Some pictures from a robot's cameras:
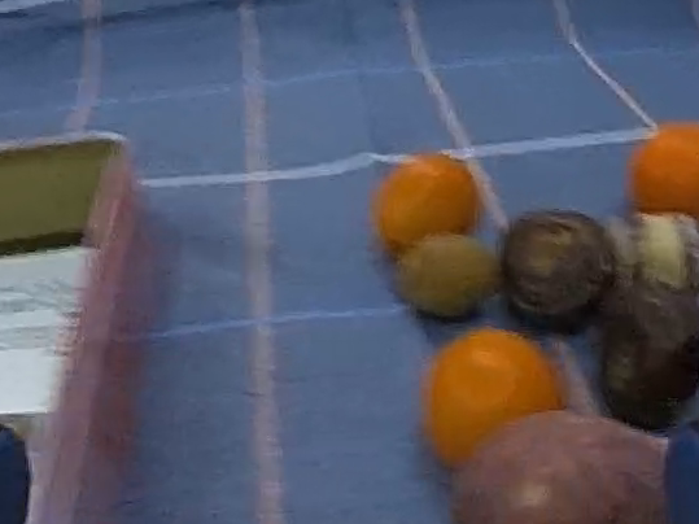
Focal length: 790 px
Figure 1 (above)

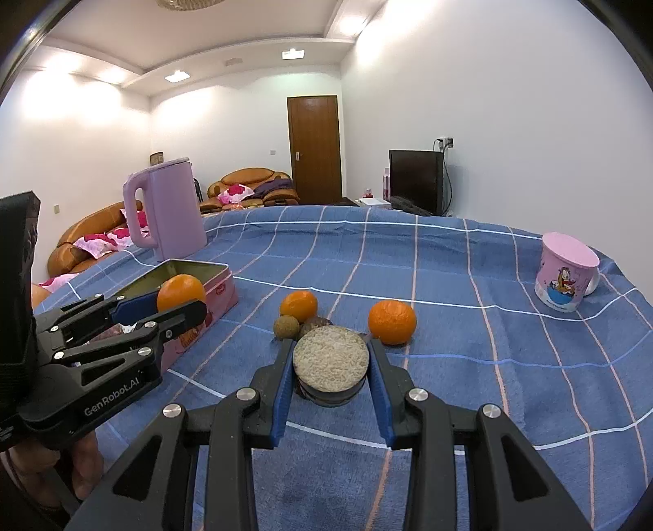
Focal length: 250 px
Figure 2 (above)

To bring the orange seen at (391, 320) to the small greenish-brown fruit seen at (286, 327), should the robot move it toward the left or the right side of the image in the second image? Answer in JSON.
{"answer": "left"}
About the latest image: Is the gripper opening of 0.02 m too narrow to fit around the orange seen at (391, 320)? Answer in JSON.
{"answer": true}
